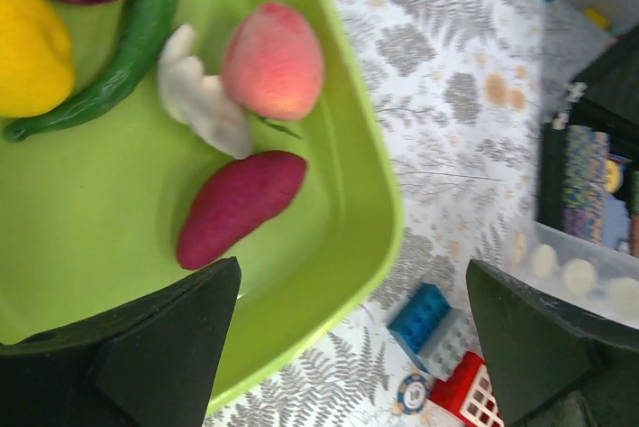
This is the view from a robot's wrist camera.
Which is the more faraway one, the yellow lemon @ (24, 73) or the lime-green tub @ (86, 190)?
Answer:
The lime-green tub
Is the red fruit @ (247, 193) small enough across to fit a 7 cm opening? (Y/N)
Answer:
Y
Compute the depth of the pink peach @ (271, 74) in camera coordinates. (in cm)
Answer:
24.1 cm
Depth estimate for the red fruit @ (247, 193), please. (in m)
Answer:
0.263 m
